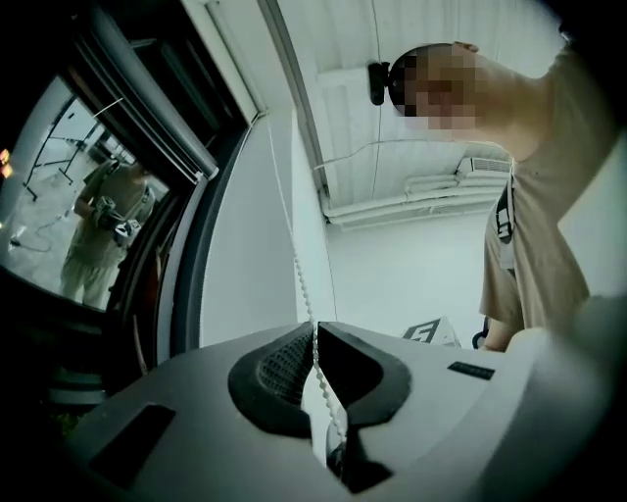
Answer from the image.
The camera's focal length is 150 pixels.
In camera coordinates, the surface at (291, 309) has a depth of 23.9 centimetres.
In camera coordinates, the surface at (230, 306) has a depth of 26.7 centimetres.
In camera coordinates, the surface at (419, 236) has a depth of 177.4 centimetres.
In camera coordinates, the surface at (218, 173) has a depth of 42.5 centimetres.
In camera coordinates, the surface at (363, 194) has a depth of 188.8 centimetres.
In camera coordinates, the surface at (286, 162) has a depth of 40.6 centimetres.
